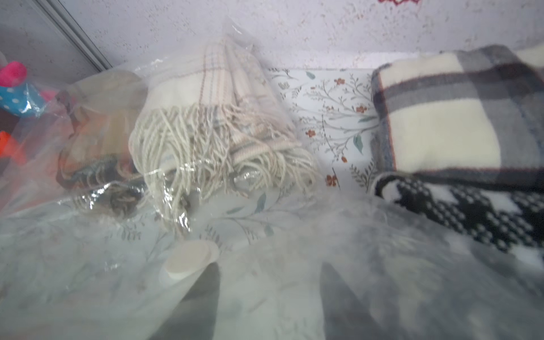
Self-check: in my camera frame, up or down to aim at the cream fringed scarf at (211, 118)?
Up.
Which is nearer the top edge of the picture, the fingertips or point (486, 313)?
The fingertips.
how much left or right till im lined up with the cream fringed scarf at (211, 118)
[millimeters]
Left by 79 millimetres.
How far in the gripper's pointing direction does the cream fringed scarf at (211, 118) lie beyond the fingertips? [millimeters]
190 millimetres.
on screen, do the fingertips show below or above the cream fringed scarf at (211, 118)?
Below.
